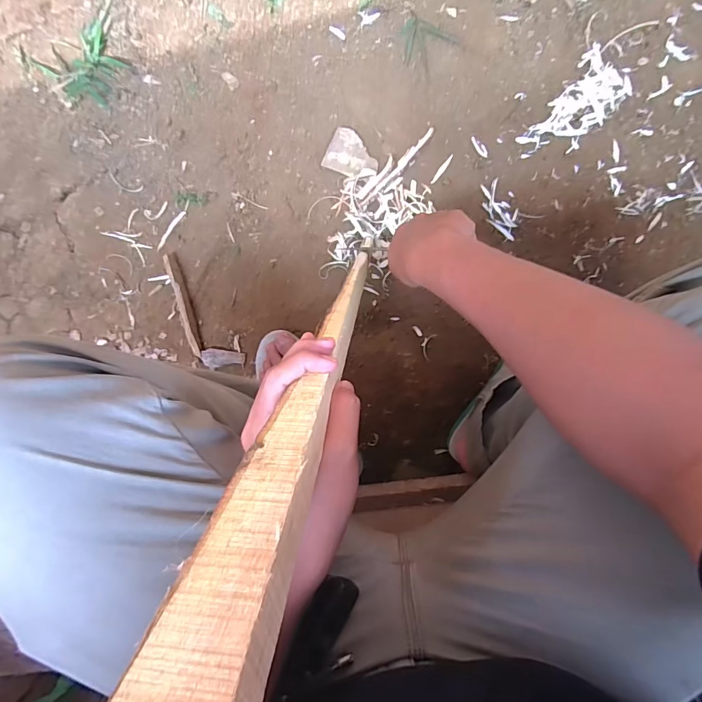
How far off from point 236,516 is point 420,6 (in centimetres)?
71.1

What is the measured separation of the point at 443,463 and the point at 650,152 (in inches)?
20.24

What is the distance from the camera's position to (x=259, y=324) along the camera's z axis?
67.9 cm

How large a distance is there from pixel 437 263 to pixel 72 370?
10.80 inches

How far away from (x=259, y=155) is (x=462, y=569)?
23.83 inches

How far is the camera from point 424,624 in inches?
12.82

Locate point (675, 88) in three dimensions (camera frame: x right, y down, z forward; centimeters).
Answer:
(42.5, -34.5, 55.5)

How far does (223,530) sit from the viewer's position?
19.3cm

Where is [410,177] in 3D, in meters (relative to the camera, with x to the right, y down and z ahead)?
(0.084, -0.243, 0.592)

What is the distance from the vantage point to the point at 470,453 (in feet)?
1.94

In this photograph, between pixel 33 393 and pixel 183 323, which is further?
pixel 183 323

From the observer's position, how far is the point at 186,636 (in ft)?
0.51

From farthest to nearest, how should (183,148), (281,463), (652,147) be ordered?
(183,148) → (652,147) → (281,463)

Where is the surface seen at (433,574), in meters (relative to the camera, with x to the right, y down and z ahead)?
(0.068, 0.183, 0.346)

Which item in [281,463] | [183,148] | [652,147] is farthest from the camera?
[183,148]

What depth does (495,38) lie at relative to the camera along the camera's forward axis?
59.8 centimetres

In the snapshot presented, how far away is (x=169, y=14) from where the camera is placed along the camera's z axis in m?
0.65

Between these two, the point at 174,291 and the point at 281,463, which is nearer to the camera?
the point at 281,463

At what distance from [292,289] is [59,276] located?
1.326 ft

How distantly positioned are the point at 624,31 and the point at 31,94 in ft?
2.98

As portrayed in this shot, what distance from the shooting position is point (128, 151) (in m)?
0.68

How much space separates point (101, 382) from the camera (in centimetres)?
27.4

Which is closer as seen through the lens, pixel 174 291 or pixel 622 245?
pixel 622 245
